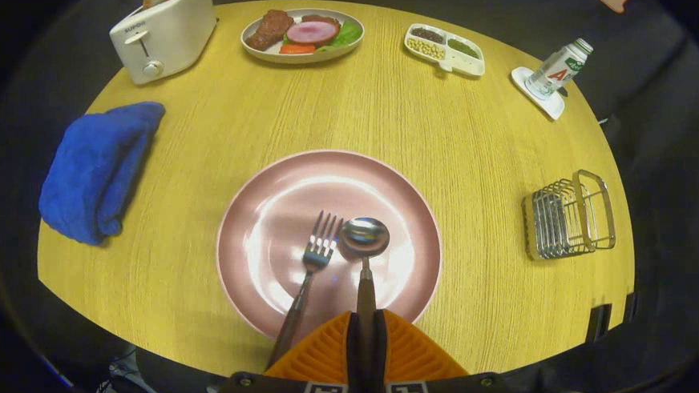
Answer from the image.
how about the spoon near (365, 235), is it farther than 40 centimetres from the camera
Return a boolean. False
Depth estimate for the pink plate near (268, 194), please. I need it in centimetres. 24.2
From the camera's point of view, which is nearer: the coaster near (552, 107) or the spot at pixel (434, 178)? spot at pixel (434, 178)
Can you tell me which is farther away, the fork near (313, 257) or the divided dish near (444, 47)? divided dish
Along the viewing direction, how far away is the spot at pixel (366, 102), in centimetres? 32.7
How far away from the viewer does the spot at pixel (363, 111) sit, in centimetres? 31.9
